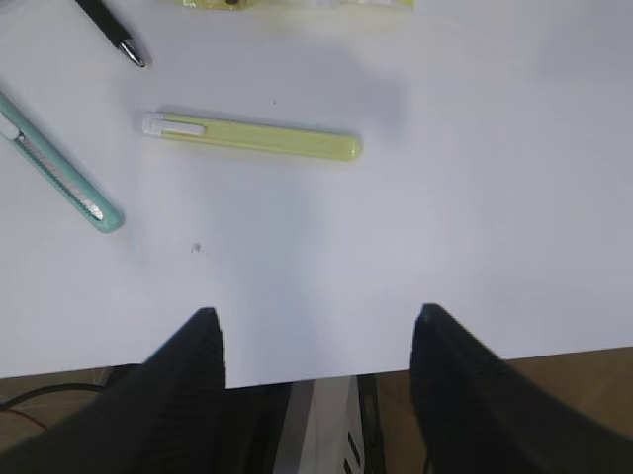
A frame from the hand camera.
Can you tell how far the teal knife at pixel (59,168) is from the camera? The estimated depth of the teal knife at pixel (59,168) from the camera is 30.0 centimetres.
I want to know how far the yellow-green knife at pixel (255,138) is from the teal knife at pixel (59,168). The straight-line distance between the yellow-green knife at pixel (255,138) and the teal knife at pixel (59,168) is 12.3 centimetres.
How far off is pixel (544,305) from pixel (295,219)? The distance of pixel (295,219) from pixel (544,305) is about 16.2 centimetres.
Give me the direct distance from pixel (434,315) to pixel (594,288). Straight-line distance, pixel (434,315) to pixel (594,288): 23.5 centimetres.
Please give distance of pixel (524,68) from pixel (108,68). From pixel (524,68) to pixel (108,68) it is 24.4 centimetres.
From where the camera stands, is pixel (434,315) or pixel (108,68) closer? When pixel (434,315) and pixel (108,68) are compared by distance to the camera, the closer is pixel (434,315).
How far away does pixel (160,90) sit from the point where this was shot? Pixel (160,90) appears at a camera distance of 29.4 centimetres.
